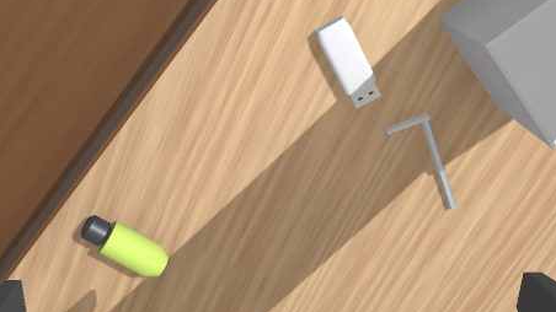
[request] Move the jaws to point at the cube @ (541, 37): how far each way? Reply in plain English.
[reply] Needs 0.122 m right and 0.018 m up to point at the cube @ (541, 37).
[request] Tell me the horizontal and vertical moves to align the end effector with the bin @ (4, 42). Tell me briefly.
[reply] It needs 0.115 m left and 0.003 m up.
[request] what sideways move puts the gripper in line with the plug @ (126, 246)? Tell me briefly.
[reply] For the plug @ (126, 246): 0.059 m left.
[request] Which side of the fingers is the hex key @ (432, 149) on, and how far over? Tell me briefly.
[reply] Estimate: 0.107 m right.
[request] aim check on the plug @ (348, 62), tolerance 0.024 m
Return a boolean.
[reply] False
